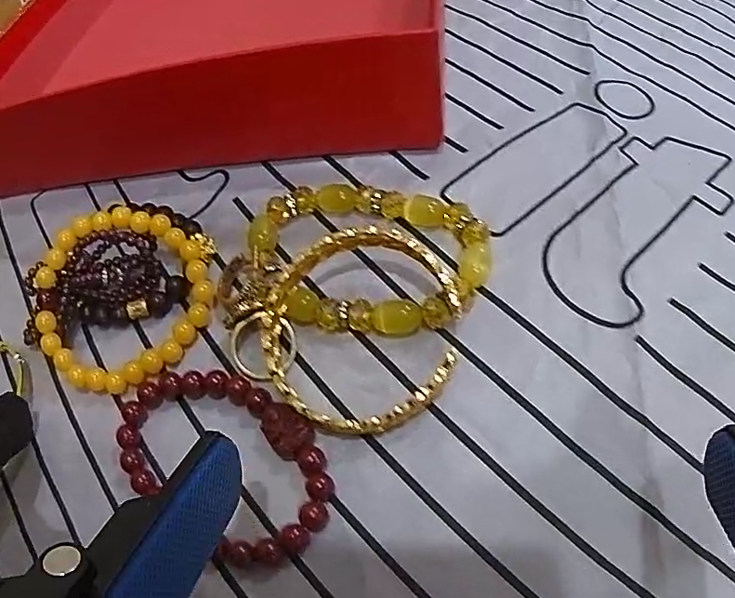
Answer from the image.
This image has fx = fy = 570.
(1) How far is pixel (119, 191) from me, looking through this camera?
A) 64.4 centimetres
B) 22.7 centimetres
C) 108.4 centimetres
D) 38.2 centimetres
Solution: B
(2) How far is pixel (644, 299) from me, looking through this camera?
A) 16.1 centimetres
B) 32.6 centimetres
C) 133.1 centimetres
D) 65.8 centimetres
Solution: A
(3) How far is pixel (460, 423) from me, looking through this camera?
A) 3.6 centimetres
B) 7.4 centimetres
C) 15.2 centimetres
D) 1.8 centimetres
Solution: C
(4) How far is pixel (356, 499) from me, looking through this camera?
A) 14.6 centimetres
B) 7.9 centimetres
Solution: A
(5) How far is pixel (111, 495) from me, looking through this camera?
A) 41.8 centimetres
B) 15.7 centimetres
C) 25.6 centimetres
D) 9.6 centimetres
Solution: B
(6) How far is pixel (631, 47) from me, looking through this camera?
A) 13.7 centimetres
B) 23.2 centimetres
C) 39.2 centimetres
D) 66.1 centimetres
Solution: B
